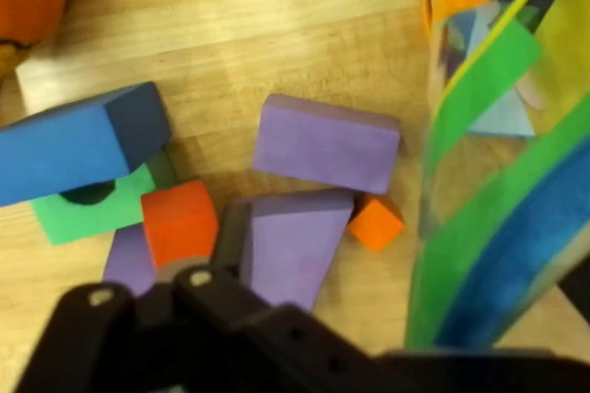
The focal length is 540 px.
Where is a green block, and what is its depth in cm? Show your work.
Location: (69, 220)
Edge pixels: (42, 228), (175, 178)
Apparent span = sqrt((175 - 42)^2 + (228 - 178)^2) = 142 px
Actual span ≈ 8.1 cm
Distance = focal length * actual span / apparent span = 540 * 8.1 / 142 = 30.8 cm
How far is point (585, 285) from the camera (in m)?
0.141
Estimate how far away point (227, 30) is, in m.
0.311
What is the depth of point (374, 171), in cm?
29.2
